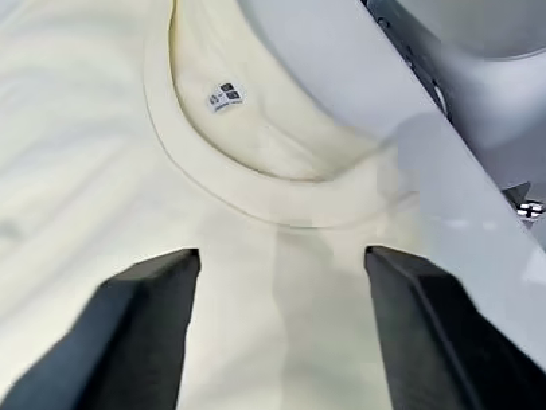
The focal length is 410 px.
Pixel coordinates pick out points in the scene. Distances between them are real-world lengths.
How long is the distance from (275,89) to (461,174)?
0.283 ft

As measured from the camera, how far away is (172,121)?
0.200 metres

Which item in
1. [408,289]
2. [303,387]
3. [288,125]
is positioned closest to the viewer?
[408,289]

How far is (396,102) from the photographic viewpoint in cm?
15.8

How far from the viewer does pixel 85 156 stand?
0.217m

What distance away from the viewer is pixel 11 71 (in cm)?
27.9

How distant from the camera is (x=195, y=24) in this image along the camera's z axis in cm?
21.7

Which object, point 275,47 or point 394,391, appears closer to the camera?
point 394,391

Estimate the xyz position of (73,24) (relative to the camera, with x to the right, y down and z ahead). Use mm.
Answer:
(-117, -105, 268)

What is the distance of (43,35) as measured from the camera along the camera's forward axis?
27.7 cm

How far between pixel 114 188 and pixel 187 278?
120 mm

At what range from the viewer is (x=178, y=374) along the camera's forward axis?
8.7 centimetres

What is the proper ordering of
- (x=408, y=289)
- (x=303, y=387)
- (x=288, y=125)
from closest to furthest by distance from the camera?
(x=408, y=289) → (x=303, y=387) → (x=288, y=125)

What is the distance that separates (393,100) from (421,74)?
0.024m

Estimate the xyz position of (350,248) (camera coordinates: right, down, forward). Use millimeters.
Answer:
(28, 16, 146)

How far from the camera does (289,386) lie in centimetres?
12.6

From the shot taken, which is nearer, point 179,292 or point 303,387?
point 179,292

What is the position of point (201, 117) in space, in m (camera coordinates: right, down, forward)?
(-0.032, -0.039, 0.193)

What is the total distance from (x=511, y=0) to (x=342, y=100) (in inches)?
3.01

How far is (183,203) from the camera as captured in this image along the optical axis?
183 millimetres

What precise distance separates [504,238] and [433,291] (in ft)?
0.244

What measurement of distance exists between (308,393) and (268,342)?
0.079 feet

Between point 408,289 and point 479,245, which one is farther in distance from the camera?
point 479,245
